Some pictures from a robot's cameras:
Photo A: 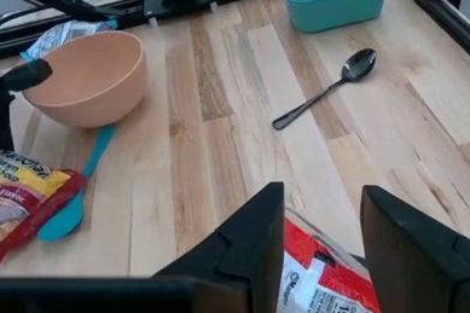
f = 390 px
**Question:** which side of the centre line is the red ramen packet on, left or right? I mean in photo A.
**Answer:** left

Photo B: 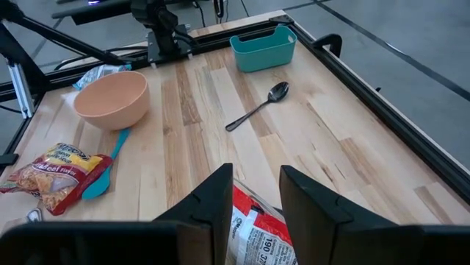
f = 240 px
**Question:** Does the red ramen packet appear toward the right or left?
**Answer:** left

